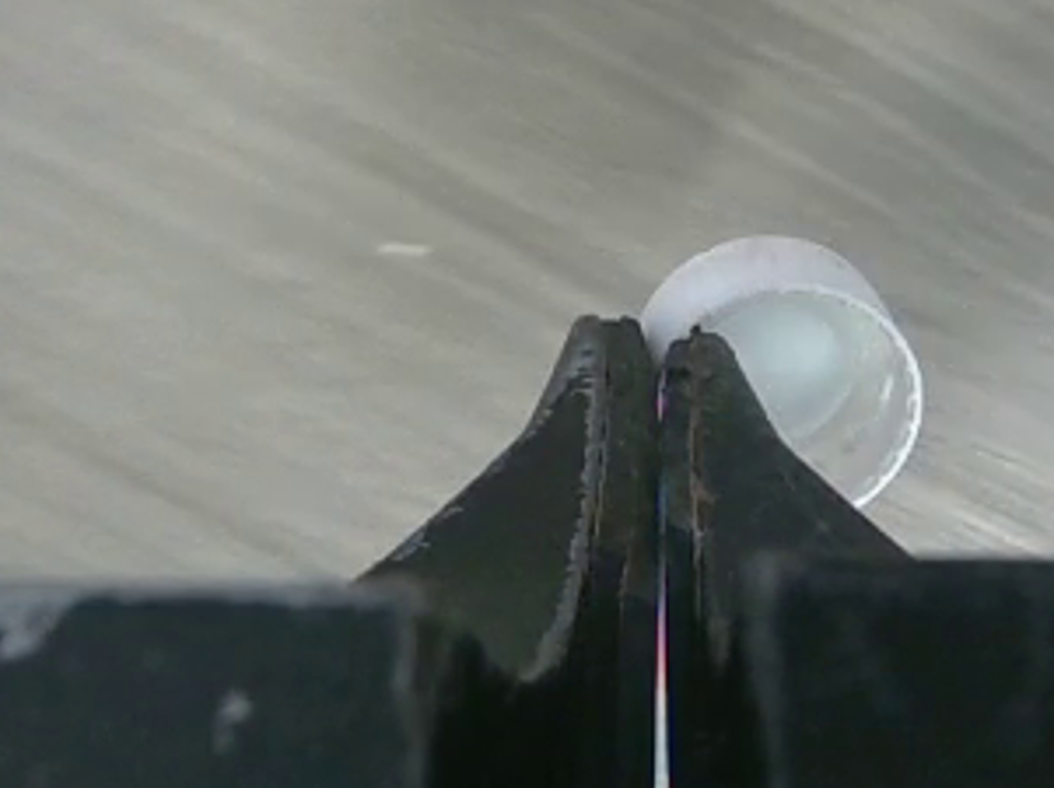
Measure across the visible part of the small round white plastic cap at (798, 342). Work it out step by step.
Physical span ≈ 3.1 cm
Edges: (691, 262), (915, 430)
Apparent span = sqrt((915 - 691)^2 + (430 - 262)^2) = 280 px
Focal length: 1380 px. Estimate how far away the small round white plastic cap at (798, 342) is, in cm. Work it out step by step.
Depth = focal length * physical span / apparent span = 1380 * 3.1 / 280 = 15.3 cm
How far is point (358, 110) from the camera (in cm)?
20.8
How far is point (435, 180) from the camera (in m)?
0.210
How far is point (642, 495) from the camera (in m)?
0.110
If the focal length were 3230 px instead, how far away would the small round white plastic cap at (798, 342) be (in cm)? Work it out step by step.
Depth = focal length * physical span / apparent span = 3230 * 3.1 / 280 = 35.8 cm
